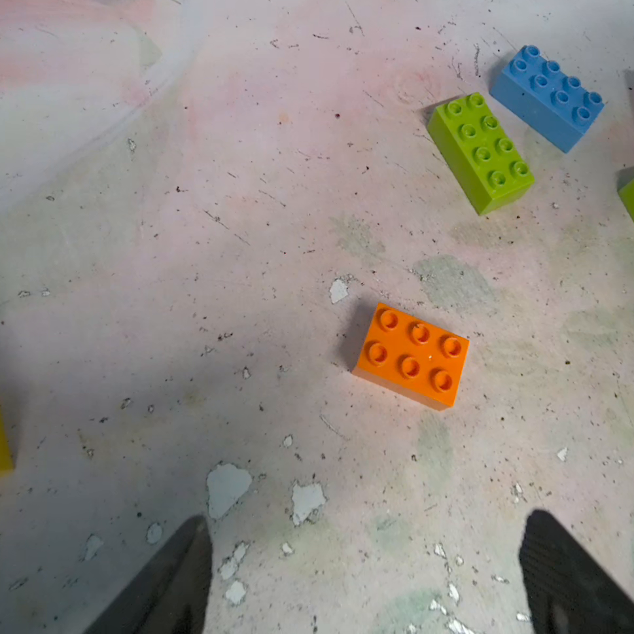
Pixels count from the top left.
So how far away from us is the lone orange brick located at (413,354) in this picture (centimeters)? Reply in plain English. The distance between the lens and the lone orange brick located at (413,354) is 20.2 cm.
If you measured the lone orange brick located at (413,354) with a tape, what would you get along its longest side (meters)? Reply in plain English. Tip to tip, the lone orange brick located at (413,354) measures about 0.047 m.
